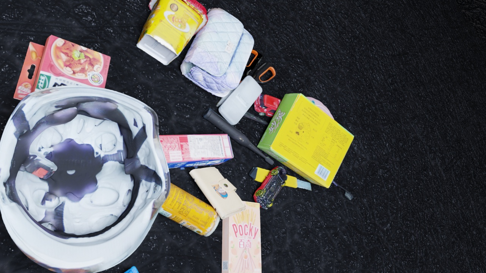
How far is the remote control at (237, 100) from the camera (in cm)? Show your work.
Opposite edges: (257, 82), (224, 118)
Physical size across the line of sight ≈ 11.7 cm
Size in the image = sqrt((257 - 224)^2 + (118 - 82)^2) = 49 px
Focal length ≈ 350 px
Depth = focal length * physical size / size in the image = 350 * 11.7 / 49 = 83.6 cm
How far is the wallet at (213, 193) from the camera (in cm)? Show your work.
Opposite edges: (202, 167), (235, 214)
Physical size across the line of sight ≈ 11.5 cm
Size in the image = sqrt((235 - 202)^2 + (214 - 167)^2) = 57 px
Depth = focal length * physical size / size in the image = 350 * 11.5 / 57 = 70.6 cm
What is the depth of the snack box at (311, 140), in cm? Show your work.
Opposite edges: (272, 116), (342, 162)
Physical size across the line of sight ≈ 20.9 cm
Size in the image = sqrt((342 - 272)^2 + (162 - 116)^2) = 84 px
Depth = focal length * physical size / size in the image = 350 * 20.9 / 84 = 87.1 cm
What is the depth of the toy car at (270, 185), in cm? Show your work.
Opposite edges: (285, 170), (260, 206)
Physical size across the line of sight ≈ 10.2 cm
Size in the image = sqrt((285 - 260)^2 + (206 - 170)^2) = 44 px
Depth = focal length * physical size / size in the image = 350 * 10.2 / 44 = 81.1 cm
